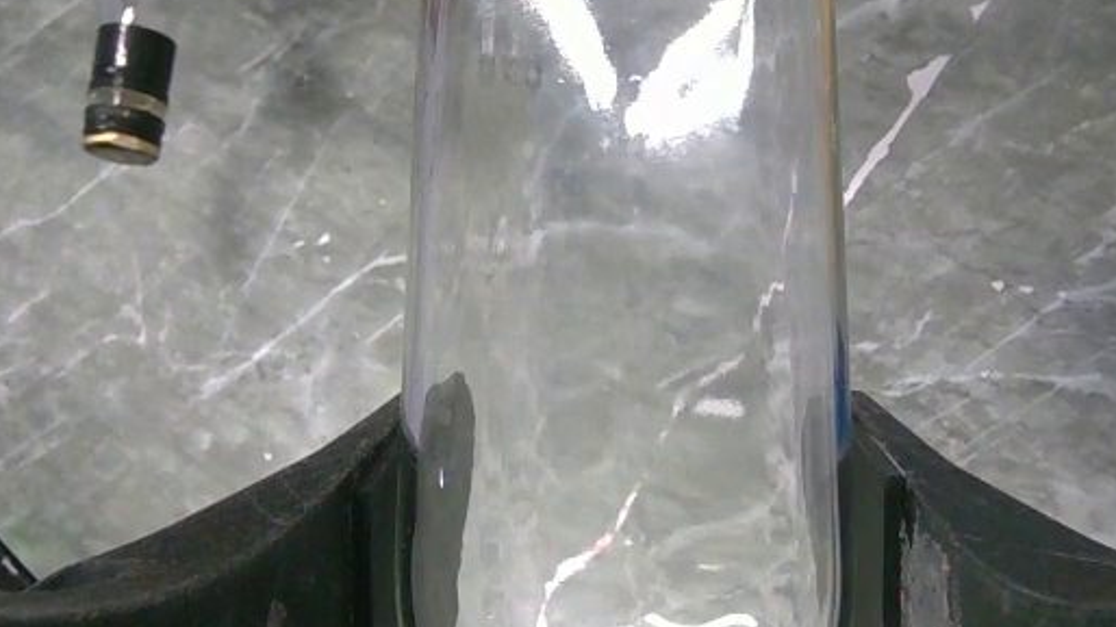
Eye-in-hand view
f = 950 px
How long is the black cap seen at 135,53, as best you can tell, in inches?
Roughly 2.2 in

